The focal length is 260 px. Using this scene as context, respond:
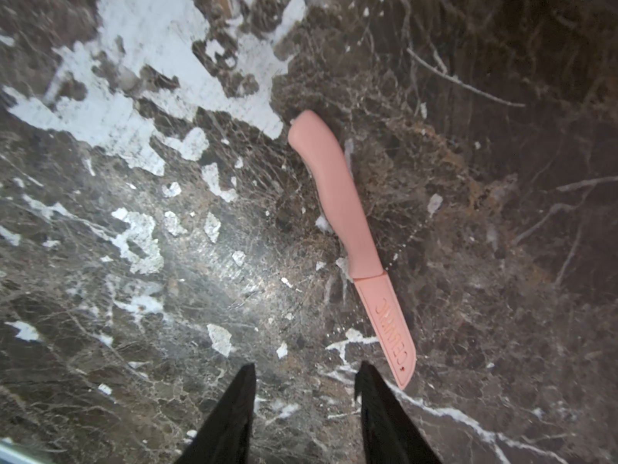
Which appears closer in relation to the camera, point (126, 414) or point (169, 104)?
point (169, 104)

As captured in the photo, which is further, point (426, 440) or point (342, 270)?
point (426, 440)

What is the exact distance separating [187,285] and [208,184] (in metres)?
0.057

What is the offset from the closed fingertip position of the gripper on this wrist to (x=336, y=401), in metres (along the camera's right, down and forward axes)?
(0.020, 0.061, 0.089)

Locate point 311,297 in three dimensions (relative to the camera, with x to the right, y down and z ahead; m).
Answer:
(0.001, 0.037, 0.156)

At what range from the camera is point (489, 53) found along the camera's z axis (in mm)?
124

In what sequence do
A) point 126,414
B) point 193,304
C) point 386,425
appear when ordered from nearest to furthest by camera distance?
point 386,425 < point 193,304 < point 126,414

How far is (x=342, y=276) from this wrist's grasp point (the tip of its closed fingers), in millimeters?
67

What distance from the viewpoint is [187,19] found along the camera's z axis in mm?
110

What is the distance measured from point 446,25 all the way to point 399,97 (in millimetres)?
33

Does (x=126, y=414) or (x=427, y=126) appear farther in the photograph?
(x=126, y=414)

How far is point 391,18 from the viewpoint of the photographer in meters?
0.116

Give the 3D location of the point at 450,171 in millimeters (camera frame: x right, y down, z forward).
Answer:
(75, -30, 139)

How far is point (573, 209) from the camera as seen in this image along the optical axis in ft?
0.498

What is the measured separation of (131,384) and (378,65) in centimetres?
22.5

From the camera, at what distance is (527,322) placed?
0.175m

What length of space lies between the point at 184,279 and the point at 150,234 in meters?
0.029

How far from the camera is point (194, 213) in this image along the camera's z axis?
5.33 inches

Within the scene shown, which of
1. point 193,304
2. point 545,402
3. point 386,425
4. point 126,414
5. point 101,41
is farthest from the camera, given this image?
point 545,402

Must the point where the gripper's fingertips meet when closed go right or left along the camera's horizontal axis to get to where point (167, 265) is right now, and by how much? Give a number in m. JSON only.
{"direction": "left", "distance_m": 0.078}

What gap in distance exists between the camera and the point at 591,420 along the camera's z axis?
21.1 cm

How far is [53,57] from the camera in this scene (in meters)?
0.110

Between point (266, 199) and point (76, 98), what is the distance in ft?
0.308

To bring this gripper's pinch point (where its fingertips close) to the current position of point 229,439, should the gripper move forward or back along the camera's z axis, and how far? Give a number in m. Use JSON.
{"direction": "back", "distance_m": 0.031}

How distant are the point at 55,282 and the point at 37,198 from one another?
4.4 centimetres

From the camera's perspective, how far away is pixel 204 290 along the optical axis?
150 millimetres

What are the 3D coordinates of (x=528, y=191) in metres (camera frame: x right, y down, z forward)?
(0.122, -0.021, 0.146)
